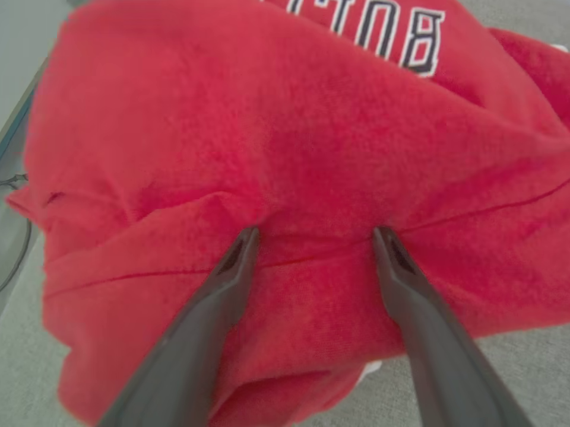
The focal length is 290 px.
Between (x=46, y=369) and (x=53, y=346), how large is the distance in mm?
12

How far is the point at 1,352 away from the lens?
0.167 m

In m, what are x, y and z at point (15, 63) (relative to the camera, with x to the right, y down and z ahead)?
(-0.433, -0.241, 0.472)

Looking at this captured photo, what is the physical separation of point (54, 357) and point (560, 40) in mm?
306

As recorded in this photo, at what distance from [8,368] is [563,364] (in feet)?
0.868

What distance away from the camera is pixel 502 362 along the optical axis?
0.333ft

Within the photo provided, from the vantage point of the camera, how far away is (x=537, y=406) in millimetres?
96

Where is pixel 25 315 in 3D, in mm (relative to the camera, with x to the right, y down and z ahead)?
(-142, 56, 167)

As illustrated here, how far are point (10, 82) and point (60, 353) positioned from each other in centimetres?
54.1

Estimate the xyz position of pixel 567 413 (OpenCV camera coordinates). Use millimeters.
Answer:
(103, 74, 93)

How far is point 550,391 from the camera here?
96 mm

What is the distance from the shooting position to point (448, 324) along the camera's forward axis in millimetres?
64

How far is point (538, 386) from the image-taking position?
0.318 ft

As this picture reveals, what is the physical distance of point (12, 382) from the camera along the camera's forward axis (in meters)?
0.161

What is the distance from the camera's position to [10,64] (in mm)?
467

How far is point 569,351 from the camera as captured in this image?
96 mm
